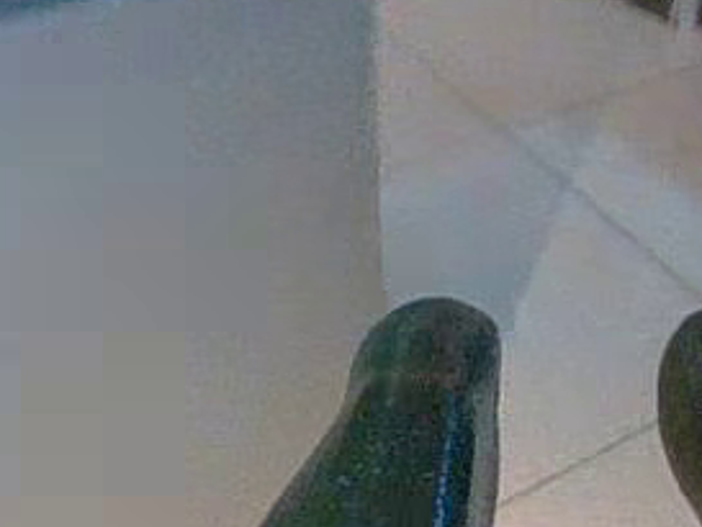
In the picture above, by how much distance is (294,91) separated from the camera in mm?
544

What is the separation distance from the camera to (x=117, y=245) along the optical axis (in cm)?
54.7

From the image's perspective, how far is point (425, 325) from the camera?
93 mm

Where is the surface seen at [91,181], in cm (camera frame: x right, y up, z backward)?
(-12.1, 3.9, -51.9)

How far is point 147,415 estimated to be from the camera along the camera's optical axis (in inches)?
24.93

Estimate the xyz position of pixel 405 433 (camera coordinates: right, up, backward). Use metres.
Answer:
(0.004, -0.012, -0.073)

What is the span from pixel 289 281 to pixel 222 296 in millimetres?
42

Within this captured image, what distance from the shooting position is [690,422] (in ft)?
0.31

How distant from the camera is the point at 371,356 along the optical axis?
9.0 centimetres

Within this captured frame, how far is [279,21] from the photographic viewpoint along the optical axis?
515mm

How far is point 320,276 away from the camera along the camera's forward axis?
0.63 m

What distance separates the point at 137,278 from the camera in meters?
0.57

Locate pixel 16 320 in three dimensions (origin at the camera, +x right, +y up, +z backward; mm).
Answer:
(-163, -29, -547)
